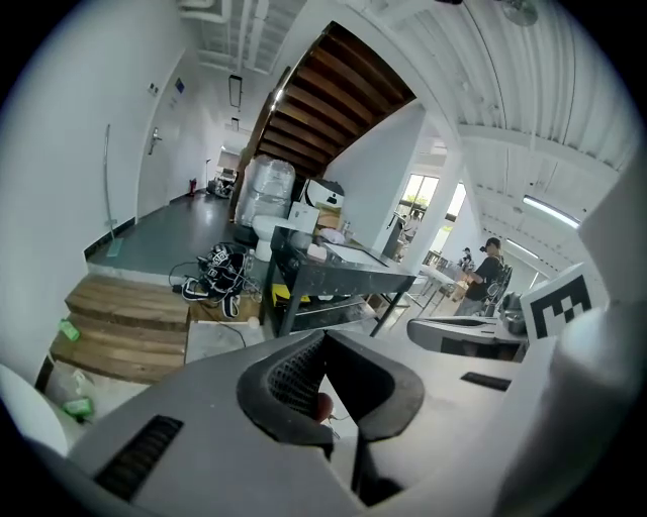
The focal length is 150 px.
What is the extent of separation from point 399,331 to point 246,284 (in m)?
1.873

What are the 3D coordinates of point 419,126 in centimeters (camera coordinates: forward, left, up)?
(131.2, -110.9, 152.9)

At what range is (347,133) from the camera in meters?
2.015

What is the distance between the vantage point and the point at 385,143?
1682 mm

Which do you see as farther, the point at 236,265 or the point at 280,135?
the point at 280,135

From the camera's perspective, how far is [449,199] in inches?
71.04

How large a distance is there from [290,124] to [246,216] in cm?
156.4

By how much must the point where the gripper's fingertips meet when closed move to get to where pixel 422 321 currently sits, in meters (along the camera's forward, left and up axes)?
(0.046, -0.107, -0.025)

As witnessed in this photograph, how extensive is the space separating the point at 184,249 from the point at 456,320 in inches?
72.45

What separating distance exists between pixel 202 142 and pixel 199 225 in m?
2.448

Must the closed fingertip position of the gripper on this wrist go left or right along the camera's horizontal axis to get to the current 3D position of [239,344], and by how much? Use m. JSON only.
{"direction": "left", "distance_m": 0.644}

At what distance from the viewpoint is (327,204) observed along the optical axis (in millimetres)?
2015

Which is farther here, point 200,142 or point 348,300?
point 200,142

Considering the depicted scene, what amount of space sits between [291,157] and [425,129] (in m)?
2.133

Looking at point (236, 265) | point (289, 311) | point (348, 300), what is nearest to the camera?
point (289, 311)

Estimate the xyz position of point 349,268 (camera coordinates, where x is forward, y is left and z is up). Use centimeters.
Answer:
(69.8, -11.2, -5.8)

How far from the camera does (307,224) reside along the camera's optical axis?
169.0 centimetres

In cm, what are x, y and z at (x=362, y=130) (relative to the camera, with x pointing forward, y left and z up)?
(190.5, -56.6, 190.0)

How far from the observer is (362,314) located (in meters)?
1.269

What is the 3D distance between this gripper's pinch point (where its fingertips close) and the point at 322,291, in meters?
0.567

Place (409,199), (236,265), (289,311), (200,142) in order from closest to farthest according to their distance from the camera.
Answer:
(289,311) < (236,265) < (200,142) < (409,199)

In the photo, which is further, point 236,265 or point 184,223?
point 184,223

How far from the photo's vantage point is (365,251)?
123.8 cm

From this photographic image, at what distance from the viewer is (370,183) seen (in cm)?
186.2

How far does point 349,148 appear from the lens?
2.191 metres

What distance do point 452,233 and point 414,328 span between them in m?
5.299

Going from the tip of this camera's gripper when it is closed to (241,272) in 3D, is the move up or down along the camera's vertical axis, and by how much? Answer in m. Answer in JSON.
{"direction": "down", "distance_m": 0.071}
